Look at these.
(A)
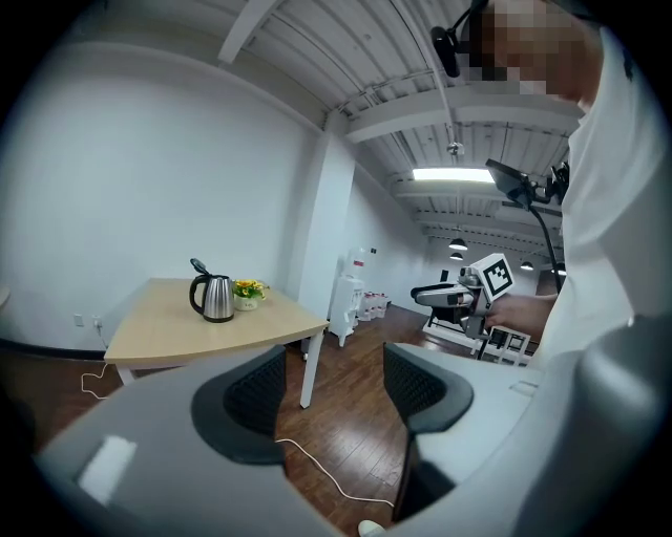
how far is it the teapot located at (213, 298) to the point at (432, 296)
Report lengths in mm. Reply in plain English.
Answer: My estimate is 808 mm.
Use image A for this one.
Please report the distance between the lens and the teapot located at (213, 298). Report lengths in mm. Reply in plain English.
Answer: About 603 mm from the camera.
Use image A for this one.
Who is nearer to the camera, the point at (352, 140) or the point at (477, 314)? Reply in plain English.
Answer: It looks like the point at (477, 314) is nearer.
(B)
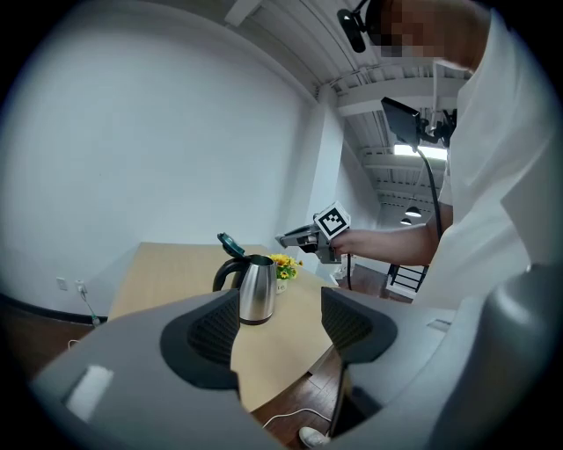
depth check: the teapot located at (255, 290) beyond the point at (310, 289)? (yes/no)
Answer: no
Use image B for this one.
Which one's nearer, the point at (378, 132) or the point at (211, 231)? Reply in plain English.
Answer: The point at (211, 231).
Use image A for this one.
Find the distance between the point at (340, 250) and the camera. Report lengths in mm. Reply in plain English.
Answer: It's about 2383 mm away.
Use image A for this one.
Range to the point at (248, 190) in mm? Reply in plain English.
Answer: 1276 mm.
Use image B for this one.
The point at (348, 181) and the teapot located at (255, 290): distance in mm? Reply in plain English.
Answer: It comes to 2783 mm.
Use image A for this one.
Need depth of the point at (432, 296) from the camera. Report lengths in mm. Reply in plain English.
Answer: Its depth is about 273 mm.
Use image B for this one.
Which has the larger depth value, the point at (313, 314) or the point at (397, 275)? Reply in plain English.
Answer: The point at (397, 275) sits farther back.
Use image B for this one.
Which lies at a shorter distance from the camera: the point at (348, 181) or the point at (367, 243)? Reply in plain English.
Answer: That would be the point at (367, 243).
